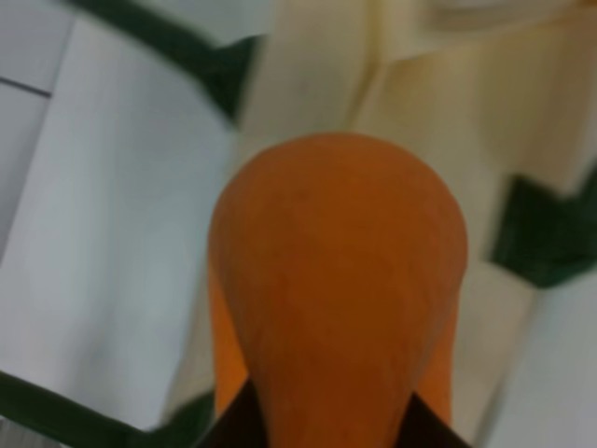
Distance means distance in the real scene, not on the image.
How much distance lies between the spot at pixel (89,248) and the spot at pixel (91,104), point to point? 15.0 cm
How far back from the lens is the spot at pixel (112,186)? 56.0 cm
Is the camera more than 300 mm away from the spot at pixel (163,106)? yes
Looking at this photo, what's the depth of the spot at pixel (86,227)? 57.1 cm
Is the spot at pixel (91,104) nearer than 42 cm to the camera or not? no
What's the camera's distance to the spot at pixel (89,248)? 56.6 cm
